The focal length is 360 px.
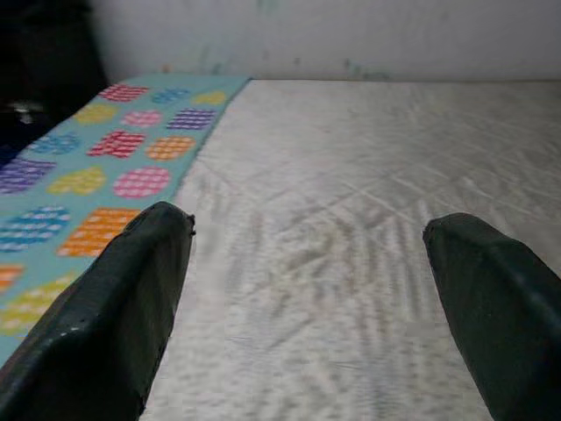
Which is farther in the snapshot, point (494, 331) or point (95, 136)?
point (95, 136)

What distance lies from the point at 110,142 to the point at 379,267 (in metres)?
0.798

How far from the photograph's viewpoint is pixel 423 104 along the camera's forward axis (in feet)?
3.693

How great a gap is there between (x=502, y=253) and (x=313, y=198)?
680 millimetres

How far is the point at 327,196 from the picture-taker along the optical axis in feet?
2.487

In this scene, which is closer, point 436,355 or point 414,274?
point 436,355

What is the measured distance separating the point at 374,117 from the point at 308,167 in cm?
34.1

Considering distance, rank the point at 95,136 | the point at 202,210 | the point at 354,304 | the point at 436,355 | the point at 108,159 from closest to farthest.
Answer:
the point at 436,355
the point at 354,304
the point at 202,210
the point at 108,159
the point at 95,136

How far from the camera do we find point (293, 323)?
51.6 cm

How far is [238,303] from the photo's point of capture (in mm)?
548

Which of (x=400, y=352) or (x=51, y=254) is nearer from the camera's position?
(x=400, y=352)

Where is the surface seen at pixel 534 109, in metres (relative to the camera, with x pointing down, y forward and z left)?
(-0.298, 1.069, -0.762)

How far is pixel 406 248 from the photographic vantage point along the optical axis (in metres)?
0.625

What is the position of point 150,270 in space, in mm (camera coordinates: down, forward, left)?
(12, 71, 25)

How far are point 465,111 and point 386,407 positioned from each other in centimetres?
94.0

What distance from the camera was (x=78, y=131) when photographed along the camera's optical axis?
1052 mm

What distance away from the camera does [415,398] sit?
1.399 feet

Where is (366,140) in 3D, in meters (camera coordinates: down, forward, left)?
(-0.178, 0.943, -0.230)

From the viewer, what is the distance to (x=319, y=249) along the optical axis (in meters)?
0.632

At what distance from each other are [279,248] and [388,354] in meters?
0.252

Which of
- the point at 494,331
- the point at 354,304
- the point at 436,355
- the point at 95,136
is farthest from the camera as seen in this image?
the point at 95,136

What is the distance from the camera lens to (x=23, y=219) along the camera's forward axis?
743 millimetres

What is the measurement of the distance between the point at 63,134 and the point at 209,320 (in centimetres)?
82.3
